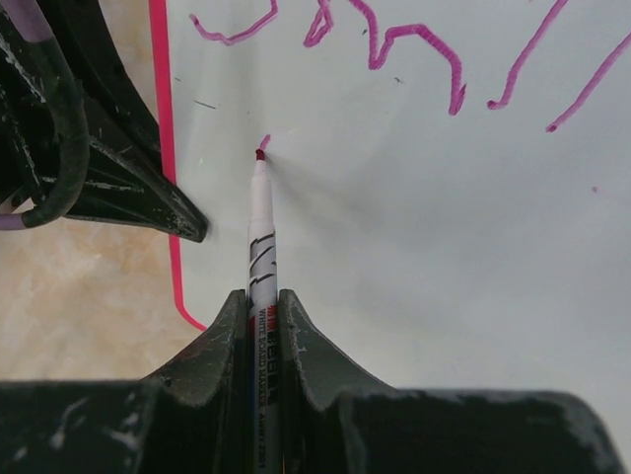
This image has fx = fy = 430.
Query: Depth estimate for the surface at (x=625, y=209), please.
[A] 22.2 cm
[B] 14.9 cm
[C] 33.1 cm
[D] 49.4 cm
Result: B
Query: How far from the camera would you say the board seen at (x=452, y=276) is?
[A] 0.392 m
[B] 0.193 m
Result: B
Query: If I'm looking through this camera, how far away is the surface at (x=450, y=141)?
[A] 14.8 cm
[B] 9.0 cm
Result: A
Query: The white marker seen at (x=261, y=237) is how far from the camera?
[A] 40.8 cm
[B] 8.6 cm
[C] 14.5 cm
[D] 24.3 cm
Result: C
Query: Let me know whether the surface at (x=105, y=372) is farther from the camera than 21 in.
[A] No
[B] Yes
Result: A
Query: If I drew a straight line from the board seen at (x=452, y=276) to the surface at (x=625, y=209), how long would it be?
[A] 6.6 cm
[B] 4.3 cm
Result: A
